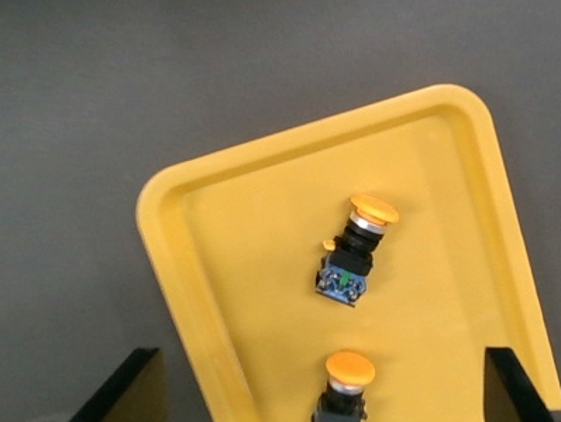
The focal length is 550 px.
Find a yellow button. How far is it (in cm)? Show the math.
Pixel: (350, 369)
Opposite edges: (327, 369), (374, 369)
Span in the image = 374 - 327 = 47 px
Physical span ≈ 3.6 cm
Depth = focal length × physical span / span in the image = 550 × 3.6 / 47 = 42.1 cm
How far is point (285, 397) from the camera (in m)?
0.445
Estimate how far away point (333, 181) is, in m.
0.423
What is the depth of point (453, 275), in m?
0.443
